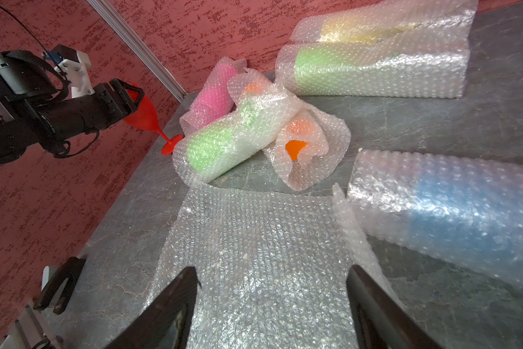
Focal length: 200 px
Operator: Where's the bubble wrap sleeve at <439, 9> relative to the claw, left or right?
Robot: right
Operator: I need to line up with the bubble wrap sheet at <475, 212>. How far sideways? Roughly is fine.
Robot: right: 16 cm
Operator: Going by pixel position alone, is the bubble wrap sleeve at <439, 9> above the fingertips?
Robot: yes
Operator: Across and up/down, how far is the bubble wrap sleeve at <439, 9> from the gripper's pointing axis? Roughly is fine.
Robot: right: 25 cm, then up: 15 cm
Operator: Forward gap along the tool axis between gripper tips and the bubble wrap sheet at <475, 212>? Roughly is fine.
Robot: 6 cm
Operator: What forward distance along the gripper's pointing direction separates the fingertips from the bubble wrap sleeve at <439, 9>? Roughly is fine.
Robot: 30 cm
